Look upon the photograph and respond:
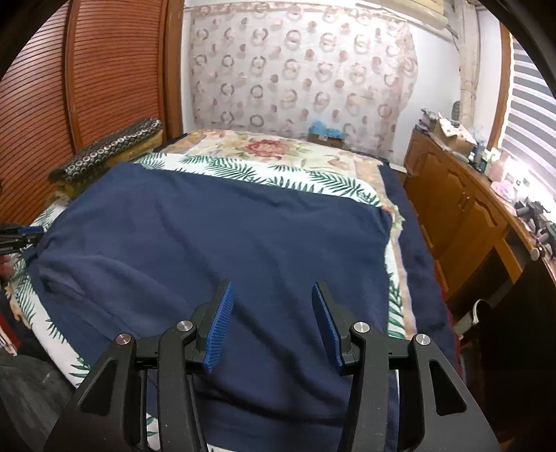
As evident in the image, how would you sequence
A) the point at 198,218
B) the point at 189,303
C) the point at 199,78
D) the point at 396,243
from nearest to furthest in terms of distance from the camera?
the point at 189,303 → the point at 198,218 → the point at 396,243 → the point at 199,78

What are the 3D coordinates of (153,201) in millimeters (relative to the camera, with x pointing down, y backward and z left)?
(-45, -295, 184)

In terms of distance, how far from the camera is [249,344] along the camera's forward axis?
158mm

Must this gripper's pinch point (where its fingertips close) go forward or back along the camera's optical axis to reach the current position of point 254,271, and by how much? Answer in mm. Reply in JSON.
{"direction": "forward", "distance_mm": 82}

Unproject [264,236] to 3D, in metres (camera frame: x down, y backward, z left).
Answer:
(0.007, -0.245, 0.008)

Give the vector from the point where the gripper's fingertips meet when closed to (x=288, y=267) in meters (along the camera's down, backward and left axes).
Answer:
(-0.001, -0.080, -0.015)

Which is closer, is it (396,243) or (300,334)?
(300,334)

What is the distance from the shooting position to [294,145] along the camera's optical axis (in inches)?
52.67

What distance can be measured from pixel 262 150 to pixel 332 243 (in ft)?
3.698

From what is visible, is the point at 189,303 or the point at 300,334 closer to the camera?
the point at 300,334

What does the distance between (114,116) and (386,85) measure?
2.145 metres

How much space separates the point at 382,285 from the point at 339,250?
0.194ft

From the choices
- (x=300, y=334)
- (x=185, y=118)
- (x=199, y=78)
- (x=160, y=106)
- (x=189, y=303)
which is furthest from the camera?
(x=185, y=118)

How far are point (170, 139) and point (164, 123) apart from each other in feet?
0.462

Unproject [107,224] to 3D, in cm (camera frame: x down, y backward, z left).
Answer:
(-0.9, -24.8, 24.1)

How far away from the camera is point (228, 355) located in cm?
14.5

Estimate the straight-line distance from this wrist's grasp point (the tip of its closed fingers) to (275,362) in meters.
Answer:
0.067

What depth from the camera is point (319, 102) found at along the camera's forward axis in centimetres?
175.1

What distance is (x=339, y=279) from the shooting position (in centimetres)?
19.5

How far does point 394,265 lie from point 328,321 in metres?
0.206

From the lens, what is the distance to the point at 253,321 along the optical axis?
0.571 feet

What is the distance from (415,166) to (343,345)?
7.087 ft

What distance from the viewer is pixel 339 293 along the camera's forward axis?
0.605 ft

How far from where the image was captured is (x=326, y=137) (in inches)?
69.31

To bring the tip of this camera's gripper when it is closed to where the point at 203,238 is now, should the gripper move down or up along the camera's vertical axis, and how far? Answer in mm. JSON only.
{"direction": "up", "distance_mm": 28}

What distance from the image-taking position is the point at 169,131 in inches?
51.53

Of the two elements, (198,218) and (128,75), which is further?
(128,75)
